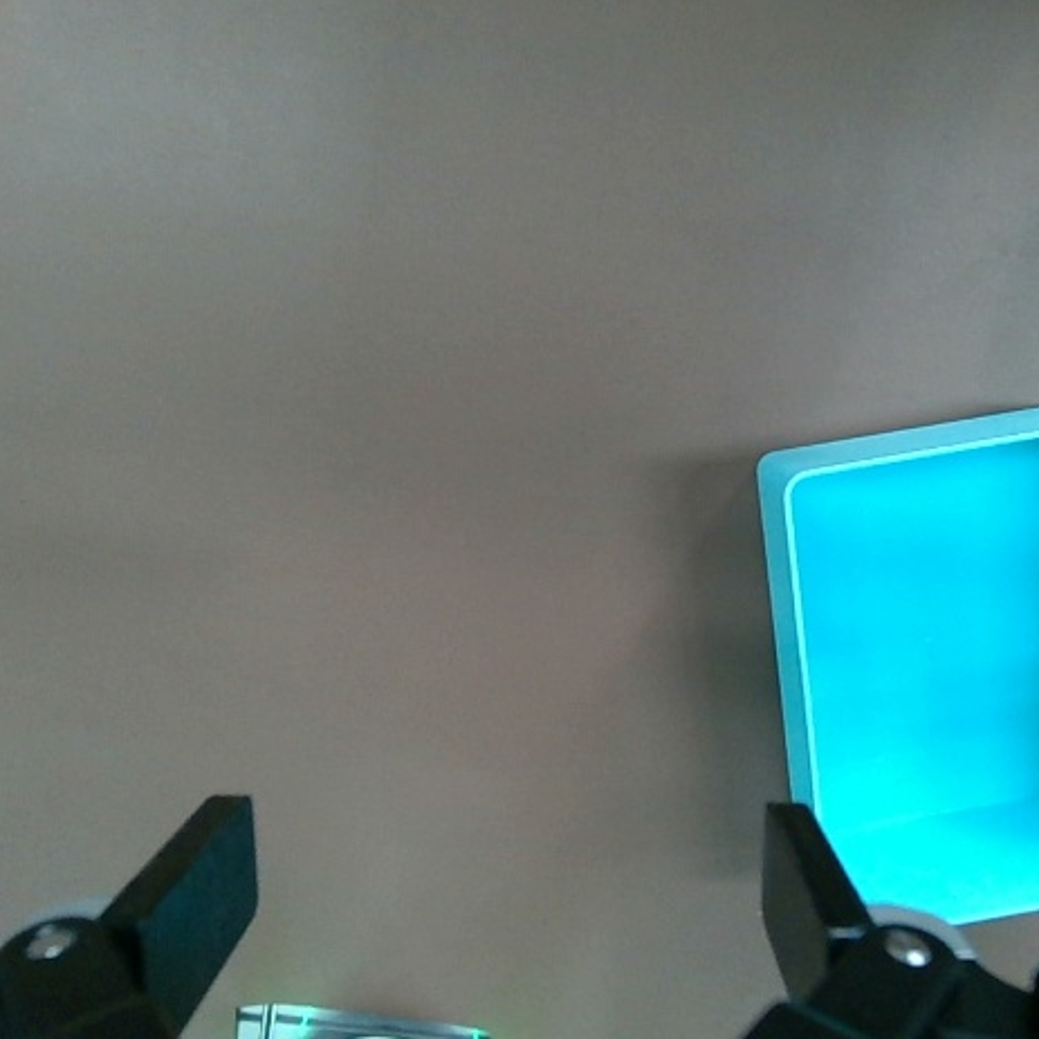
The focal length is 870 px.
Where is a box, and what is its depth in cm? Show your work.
Position in the image: (986, 647)
Edge pixels: (974, 418), (1025, 911)
Apparent span = sqrt((1025 - 974)^2 + (911 - 418)^2) = 496 px
Actual span: about 32.7 cm
Distance from the camera = focal length * actual span / apparent span = 870 * 32.7 / 496 = 57.4 cm
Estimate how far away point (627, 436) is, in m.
0.575
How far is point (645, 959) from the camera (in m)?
0.678
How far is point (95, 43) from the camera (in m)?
0.501
